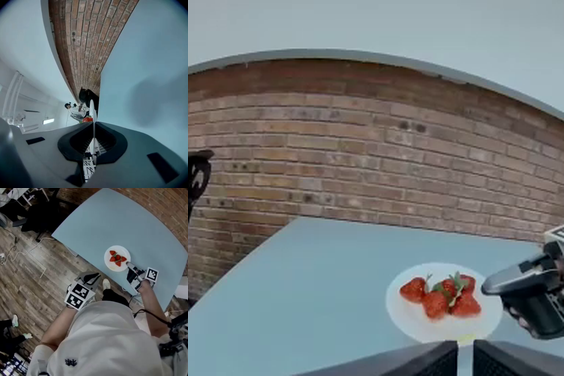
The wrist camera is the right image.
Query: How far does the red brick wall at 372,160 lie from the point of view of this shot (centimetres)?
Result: ~90.5 cm
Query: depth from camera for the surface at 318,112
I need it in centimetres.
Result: ~90.4 cm
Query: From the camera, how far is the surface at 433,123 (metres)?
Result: ~0.839 m
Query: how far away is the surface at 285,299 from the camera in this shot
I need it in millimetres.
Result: ~462 mm
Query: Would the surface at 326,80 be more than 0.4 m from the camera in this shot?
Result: Yes
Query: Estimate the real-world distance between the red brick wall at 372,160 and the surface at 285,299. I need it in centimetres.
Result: ~60.8 cm
